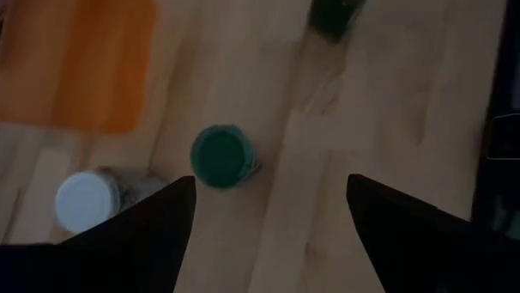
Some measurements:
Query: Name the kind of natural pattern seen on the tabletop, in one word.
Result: Woodgrain
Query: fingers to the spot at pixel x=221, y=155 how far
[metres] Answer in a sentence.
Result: The distance separating the spot at pixel x=221, y=155 from the fingertips is 0.089 metres.
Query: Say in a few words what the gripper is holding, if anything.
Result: Nothing, it's empty
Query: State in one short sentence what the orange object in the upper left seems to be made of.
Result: It seems to be made of plastic.
